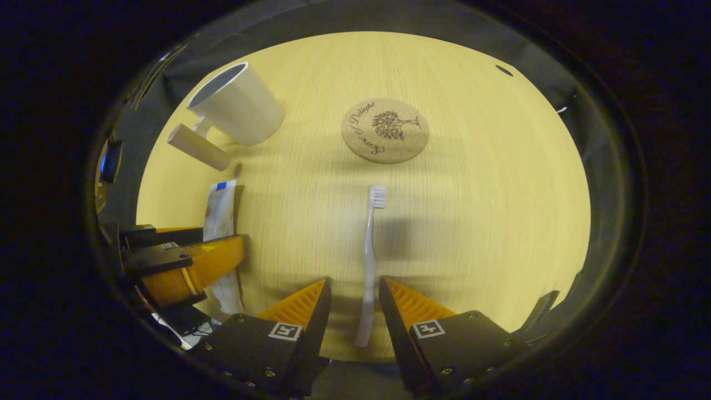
[request] Along the viewing direction, how far away is point (437, 98) (centimeters)? Return JSON.
[reply] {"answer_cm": 15.7}
[request] In three-dimensional space, how far apart are point (390, 147) and point (356, 212) (centimeters)? Return JSON.
[reply] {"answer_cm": 6.9}
[request] Point (417, 230) is how far from the camera (centimeters)? Return JSON.
[reply] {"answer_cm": 13.5}
[request] Guess how far point (390, 147) is from the lens. Give it in centimeters. Return JSON.
[reply] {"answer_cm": 14.4}
[request] Would you say point (366, 177) sits under 8 centimeters away from the camera? Return JSON.
[reply] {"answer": false}
[request] How far into the scene is point (209, 185), counting from the camera (centimeters)? Return JSON.
[reply] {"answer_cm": 15.7}
[request] please estimate depth for point (356, 212)
Give it in centimeters. Return JSON.
[reply] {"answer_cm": 14.1}
